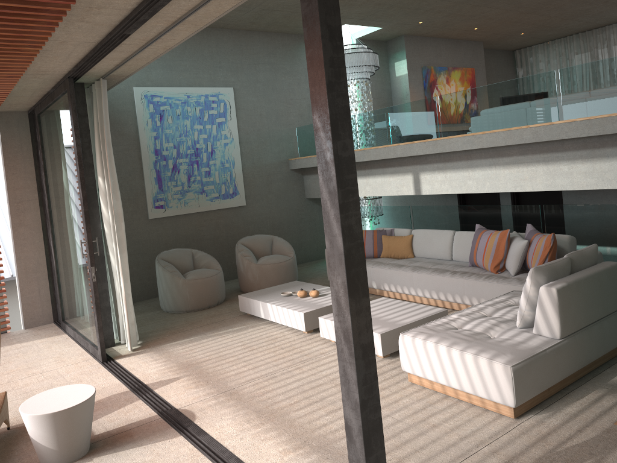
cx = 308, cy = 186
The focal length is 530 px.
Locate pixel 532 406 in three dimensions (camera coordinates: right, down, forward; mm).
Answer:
(1488, 1457, 3530)

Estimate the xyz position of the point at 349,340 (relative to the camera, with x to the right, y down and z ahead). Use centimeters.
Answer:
(18, 67, 233)

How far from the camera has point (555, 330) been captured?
372 centimetres

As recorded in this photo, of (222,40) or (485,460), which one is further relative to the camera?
(222,40)

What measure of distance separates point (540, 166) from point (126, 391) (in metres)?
4.99

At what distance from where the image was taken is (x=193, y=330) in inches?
246

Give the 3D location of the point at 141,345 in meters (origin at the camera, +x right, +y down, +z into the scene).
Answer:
(-1.85, 1.75, 5.88)

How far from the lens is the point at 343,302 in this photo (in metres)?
2.34

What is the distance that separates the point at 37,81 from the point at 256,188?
447 cm

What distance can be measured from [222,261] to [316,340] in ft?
12.8

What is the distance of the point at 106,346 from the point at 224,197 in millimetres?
3600

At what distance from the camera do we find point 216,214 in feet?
29.4

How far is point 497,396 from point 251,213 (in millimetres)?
6391

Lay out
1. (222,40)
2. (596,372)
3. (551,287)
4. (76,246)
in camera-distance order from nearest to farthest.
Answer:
(551,287)
(596,372)
(76,246)
(222,40)

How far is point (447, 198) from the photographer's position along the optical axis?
9.44 metres

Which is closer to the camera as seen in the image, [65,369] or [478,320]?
[478,320]

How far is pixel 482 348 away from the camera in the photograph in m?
3.65

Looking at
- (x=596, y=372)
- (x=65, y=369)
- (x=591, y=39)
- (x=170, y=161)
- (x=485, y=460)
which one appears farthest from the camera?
(x=591, y=39)

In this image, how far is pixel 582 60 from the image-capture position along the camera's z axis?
12.7 metres

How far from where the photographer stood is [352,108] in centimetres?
1014

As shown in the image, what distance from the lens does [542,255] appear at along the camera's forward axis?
5.33 meters

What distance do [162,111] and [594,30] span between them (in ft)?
33.2

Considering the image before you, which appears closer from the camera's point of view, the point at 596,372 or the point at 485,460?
the point at 485,460
